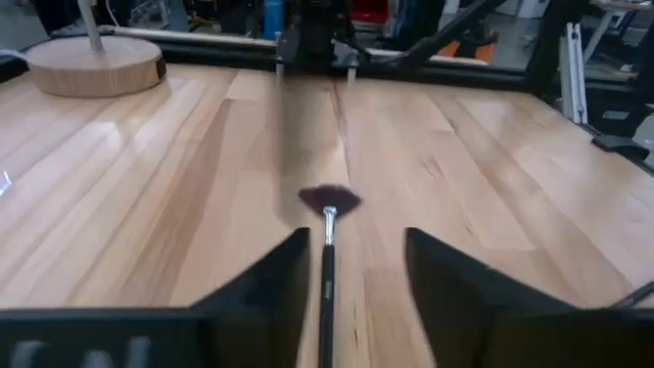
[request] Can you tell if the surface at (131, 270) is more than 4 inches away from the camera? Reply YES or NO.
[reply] YES
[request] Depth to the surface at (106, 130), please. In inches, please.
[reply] 12 inches
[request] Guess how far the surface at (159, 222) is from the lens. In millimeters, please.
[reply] 225 millimeters
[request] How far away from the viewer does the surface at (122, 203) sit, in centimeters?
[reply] 23 centimeters
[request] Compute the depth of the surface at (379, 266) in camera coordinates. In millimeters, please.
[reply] 213 millimeters
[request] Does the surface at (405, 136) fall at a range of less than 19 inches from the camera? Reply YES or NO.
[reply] YES
